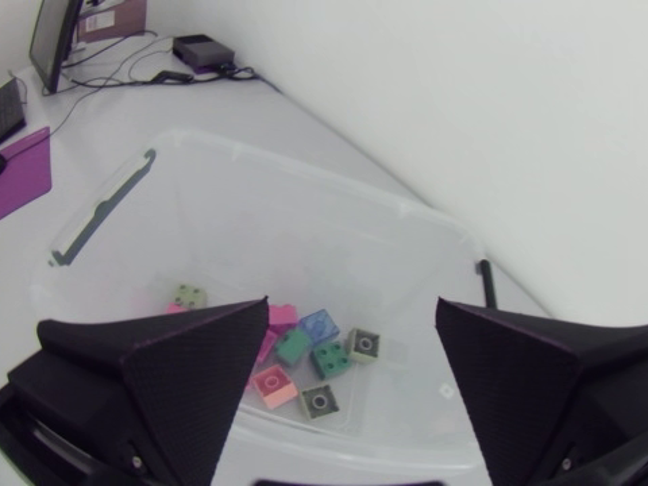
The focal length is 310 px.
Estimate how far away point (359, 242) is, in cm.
27.5
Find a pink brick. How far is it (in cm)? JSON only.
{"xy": [274, 385], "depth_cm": 25.0}
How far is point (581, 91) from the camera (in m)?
0.314
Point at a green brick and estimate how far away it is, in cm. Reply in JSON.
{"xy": [331, 359], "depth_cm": 28.8}
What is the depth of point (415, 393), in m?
0.307
